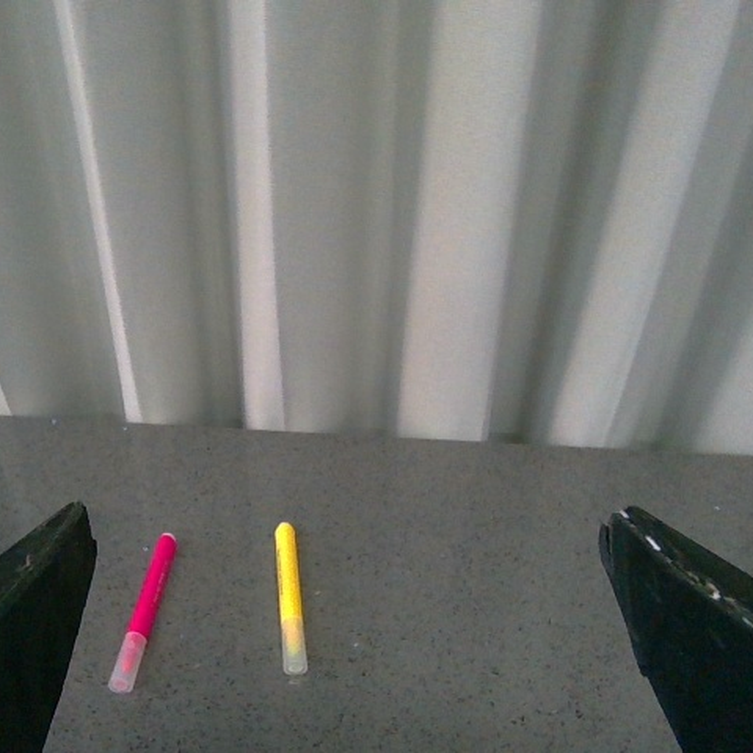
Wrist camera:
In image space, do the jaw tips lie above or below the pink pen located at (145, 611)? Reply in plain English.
In the image, the jaw tips are above the pink pen located at (145, 611).

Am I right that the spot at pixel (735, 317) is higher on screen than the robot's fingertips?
Yes.

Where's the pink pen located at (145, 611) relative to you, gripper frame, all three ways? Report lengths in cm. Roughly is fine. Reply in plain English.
It's 11 centimeters to the left, 29 centimeters down and 22 centimeters forward.

